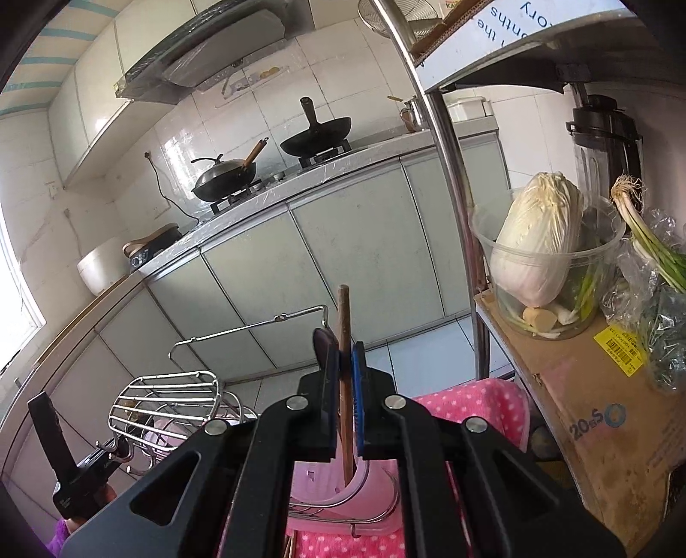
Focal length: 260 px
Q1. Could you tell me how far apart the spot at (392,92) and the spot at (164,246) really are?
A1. Estimated: 1331 millimetres.

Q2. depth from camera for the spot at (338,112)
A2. It's roughly 1129 millimetres from the lens.

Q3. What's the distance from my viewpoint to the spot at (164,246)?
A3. 988 millimetres, roughly.

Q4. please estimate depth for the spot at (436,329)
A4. Approximately 1090 millimetres.

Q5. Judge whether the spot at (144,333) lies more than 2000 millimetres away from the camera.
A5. no

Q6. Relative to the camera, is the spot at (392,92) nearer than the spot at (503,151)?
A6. no

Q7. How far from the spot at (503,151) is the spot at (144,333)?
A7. approx 1558 millimetres

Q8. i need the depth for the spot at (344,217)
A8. It's about 843 millimetres away.

